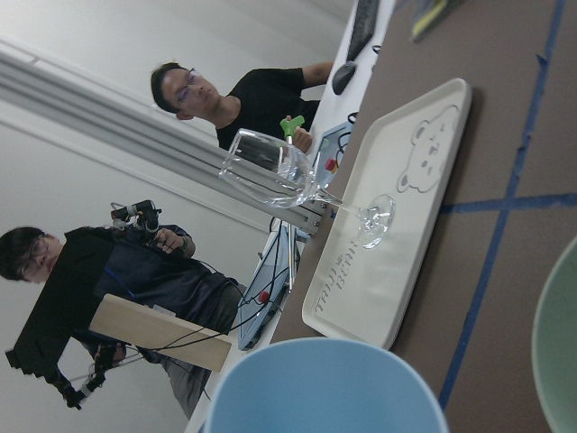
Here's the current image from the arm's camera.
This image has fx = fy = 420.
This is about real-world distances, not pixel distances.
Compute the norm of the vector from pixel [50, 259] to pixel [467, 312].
roughly 153.8 centimeters
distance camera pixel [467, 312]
roughly 32.7 centimeters
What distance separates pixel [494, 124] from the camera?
roughly 39.0 centimeters
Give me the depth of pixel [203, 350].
roughly 123.9 centimeters
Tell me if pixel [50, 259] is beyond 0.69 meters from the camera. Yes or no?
yes
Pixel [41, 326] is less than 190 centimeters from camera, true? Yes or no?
yes
